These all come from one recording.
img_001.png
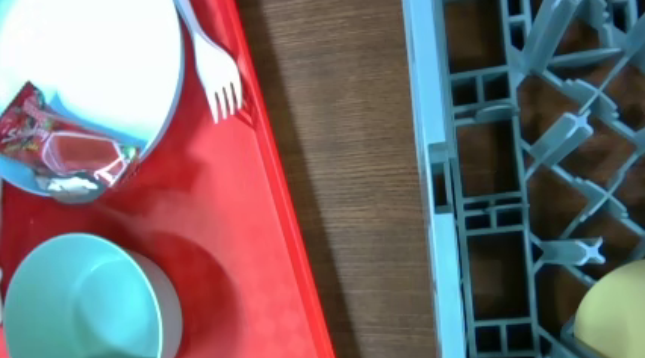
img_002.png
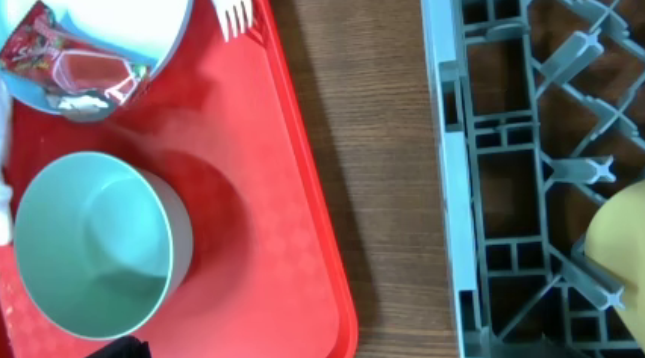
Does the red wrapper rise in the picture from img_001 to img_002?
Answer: yes
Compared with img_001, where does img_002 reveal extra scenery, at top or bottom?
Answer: bottom
